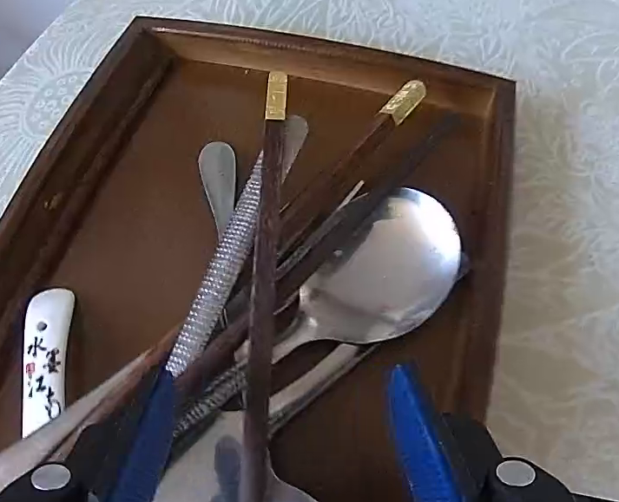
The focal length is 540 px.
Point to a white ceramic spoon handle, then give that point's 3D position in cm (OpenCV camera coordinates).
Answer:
(46, 361), at (-8.4, 3.6, 15.3)

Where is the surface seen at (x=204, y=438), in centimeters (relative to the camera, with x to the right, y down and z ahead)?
(-2.9, 5.2, 14.0)

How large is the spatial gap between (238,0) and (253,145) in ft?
0.397

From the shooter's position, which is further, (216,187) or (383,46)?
(383,46)

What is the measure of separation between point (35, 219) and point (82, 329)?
46mm

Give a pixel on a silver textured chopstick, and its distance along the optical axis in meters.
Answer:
(224, 257), 0.160 meters

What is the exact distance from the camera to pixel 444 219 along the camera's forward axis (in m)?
0.164

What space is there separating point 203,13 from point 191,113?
0.296ft

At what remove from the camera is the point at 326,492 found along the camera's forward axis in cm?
14.9

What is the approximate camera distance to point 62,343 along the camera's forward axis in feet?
0.520

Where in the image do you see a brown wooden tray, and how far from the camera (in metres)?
[497,257], 0.167 metres

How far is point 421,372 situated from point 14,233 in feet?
0.492

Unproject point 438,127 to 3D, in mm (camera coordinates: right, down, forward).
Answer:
(54, -50, 212)

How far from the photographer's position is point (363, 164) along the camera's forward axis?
7.09 inches

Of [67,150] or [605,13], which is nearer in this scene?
[67,150]

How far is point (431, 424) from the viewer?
0.094m

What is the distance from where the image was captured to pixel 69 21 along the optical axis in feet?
0.897

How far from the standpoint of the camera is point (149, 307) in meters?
0.177

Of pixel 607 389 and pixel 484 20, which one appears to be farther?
pixel 484 20

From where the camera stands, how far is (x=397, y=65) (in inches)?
8.29
